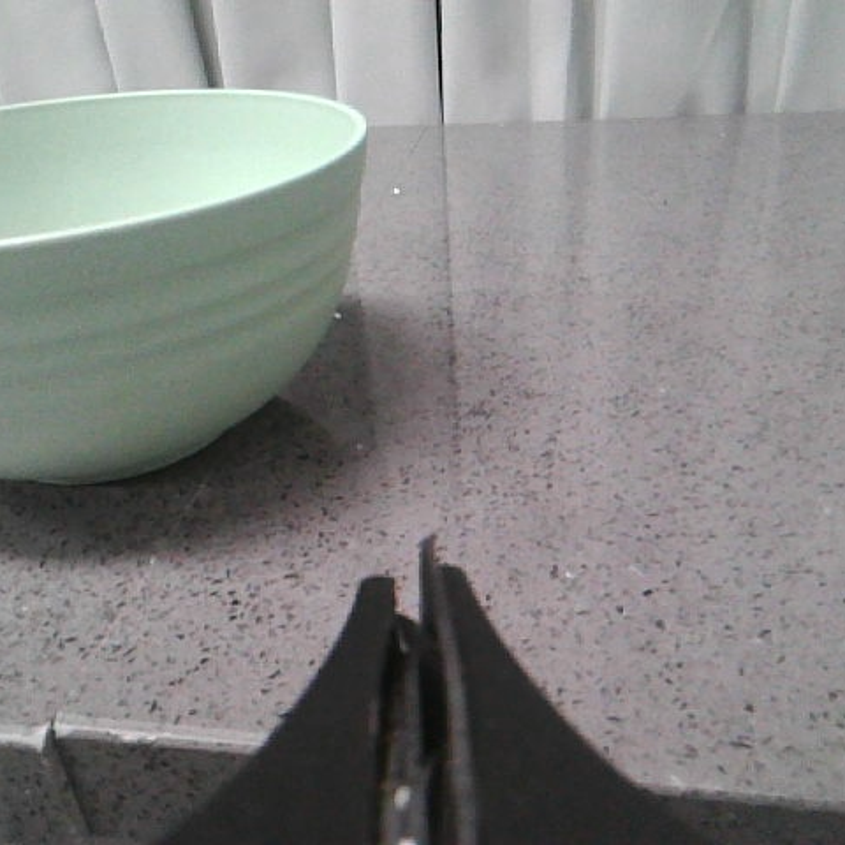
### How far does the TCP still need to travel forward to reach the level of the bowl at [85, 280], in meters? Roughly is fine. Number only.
0.10

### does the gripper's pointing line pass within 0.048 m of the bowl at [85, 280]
nope

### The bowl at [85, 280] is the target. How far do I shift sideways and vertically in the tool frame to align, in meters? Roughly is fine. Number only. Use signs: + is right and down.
(-0.08, -0.03)

